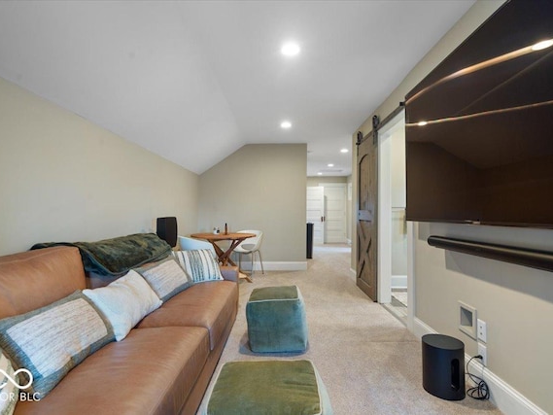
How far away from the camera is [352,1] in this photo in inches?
70.9

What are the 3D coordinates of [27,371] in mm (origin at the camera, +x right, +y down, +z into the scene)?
(-909, 600, 1024)

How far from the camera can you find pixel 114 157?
2.68 metres

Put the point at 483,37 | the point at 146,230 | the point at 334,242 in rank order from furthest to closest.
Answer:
the point at 334,242 > the point at 146,230 > the point at 483,37

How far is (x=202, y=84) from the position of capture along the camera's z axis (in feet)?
9.20

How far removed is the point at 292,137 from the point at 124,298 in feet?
13.5

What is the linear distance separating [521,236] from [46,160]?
2910mm

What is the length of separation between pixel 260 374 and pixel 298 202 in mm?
4365

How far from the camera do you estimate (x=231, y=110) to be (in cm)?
375

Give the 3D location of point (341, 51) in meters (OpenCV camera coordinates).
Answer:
(0.55, -1.32, 2.38)

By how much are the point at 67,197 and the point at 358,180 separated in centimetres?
367

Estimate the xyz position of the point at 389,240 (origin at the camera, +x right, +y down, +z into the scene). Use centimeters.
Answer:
(142, 41, 355)

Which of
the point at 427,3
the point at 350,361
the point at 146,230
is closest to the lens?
the point at 427,3

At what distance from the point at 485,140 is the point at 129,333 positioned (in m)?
2.24

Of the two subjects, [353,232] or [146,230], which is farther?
[353,232]

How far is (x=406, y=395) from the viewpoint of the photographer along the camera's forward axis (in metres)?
1.75

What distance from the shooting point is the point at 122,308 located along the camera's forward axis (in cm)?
162

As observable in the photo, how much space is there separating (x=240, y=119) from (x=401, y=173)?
2559 millimetres

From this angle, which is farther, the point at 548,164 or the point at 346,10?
the point at 346,10

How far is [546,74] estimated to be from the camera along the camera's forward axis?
117 cm

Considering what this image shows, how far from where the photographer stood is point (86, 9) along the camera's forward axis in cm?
154

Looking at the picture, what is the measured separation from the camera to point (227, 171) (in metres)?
5.60

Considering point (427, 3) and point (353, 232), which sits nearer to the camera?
point (427, 3)
